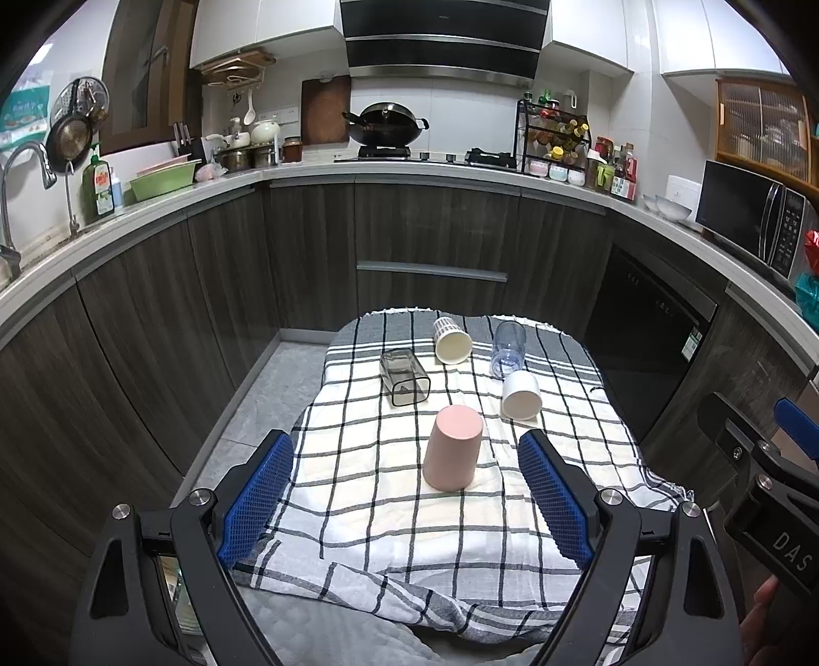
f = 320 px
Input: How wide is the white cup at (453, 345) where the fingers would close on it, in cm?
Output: Around 7.6 cm.
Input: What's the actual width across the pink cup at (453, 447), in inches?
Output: Around 2.5 in.
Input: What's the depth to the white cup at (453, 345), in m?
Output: Around 0.609 m.
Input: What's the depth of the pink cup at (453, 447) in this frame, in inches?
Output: Around 13.8 in.
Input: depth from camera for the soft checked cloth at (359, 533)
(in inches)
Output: Around 13.3 in.
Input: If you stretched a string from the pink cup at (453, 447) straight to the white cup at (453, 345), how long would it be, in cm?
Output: Around 28.8 cm.
